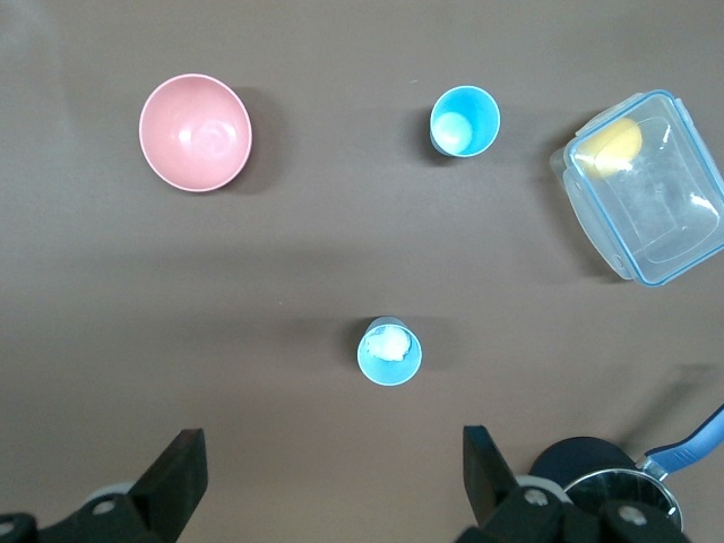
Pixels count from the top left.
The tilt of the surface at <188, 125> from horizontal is 23 degrees.
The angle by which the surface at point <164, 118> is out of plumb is 46 degrees.
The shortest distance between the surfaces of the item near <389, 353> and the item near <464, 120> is 8.1 in.
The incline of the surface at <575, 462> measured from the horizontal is 88 degrees.
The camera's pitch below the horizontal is 81 degrees.
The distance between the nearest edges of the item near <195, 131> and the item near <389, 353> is 9.9 in.
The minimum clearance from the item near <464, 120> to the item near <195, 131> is 8.6 in.
